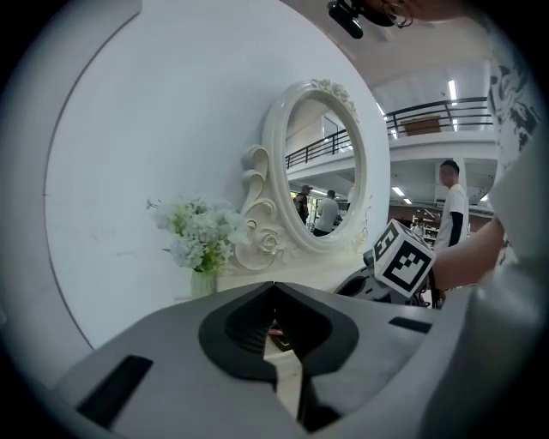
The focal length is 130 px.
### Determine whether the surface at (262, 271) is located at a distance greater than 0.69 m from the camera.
no

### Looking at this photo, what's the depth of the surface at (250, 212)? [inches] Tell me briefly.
Along the camera's viewing axis, the surface at (250, 212) is 11.9 in out.

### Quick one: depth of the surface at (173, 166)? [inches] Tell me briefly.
In this image, the depth of the surface at (173, 166) is roughly 9.8 in.

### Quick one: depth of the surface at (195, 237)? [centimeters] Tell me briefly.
From the lens, the surface at (195, 237) is about 16.0 cm away.

